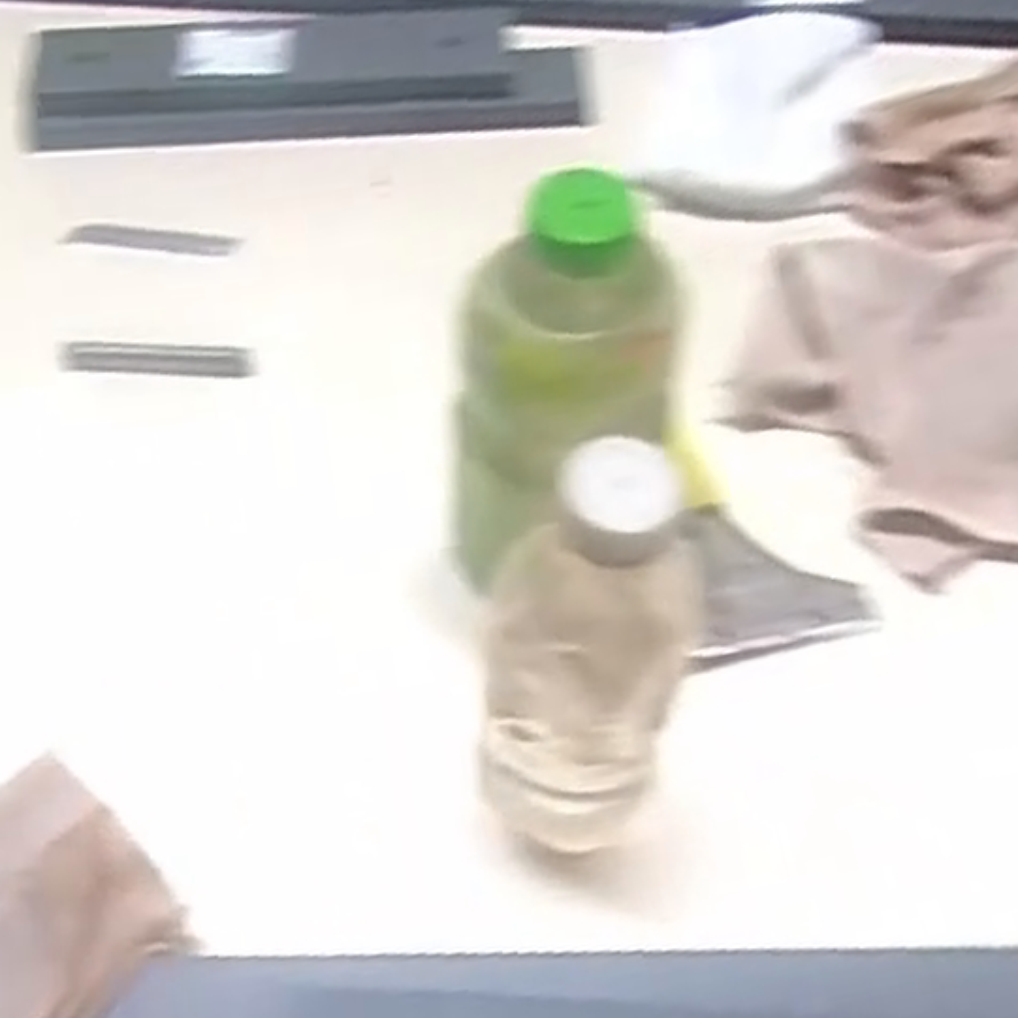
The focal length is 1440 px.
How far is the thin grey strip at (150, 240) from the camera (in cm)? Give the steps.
Endpoints: (67, 232), (238, 248)
Physical size ~ 9.8 cm
Size in pixels = sqrt((238 - 67)**2 + (248 - 232)**2) = 172 px
Depth = focal length * physical size / size in pixels = 1440 * 9.8 / 172 = 82.0 cm
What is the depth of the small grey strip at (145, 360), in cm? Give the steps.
Endpoints: (59, 356), (253, 363)
Physical size ~ 10.6 cm
Size in pixels = sqrt((253 - 59)**2 + (363 - 356)**2) = 194 px
Depth = focal length * physical size / size in pixels = 1440 * 10.6 / 194 = 78.7 cm
